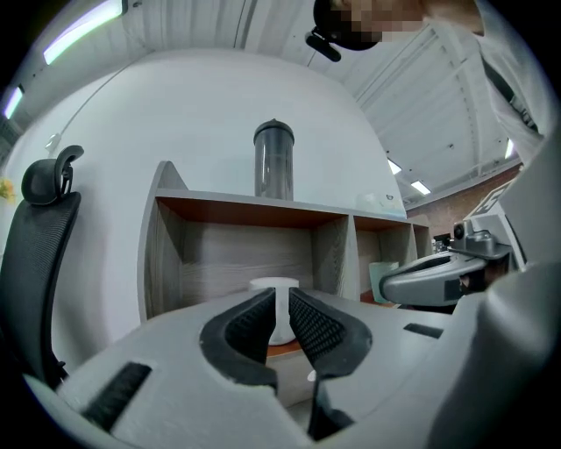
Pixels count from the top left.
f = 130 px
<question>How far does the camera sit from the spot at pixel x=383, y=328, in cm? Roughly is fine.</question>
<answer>4</answer>
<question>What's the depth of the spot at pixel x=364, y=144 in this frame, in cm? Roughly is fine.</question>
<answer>59</answer>
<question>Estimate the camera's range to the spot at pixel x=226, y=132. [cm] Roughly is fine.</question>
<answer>33</answer>
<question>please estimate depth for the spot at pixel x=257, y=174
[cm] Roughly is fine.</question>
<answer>22</answer>
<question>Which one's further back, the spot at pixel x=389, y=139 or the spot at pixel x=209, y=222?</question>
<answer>spot at pixel x=389, y=139</answer>
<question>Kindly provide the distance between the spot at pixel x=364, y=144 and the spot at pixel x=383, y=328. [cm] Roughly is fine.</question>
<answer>84</answer>
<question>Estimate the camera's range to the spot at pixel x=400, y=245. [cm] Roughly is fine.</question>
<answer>35</answer>
